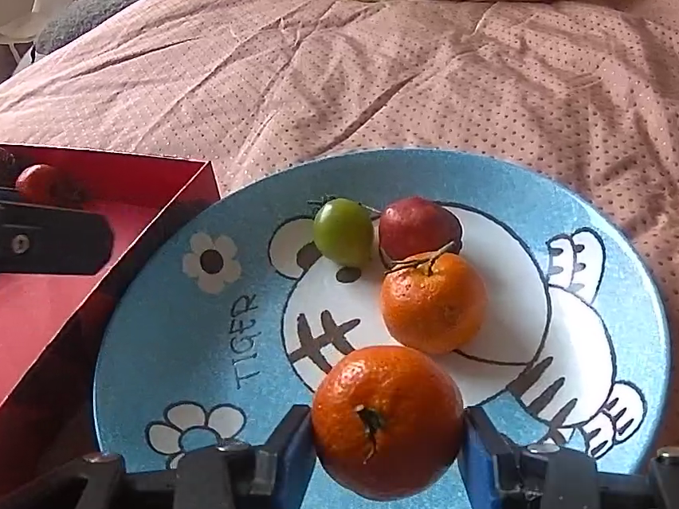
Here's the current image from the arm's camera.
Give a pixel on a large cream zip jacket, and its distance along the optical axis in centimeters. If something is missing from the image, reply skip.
skip
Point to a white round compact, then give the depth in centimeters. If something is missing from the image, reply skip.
skip
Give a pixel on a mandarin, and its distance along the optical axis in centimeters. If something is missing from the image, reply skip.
column 386, row 432, 12.3 cm
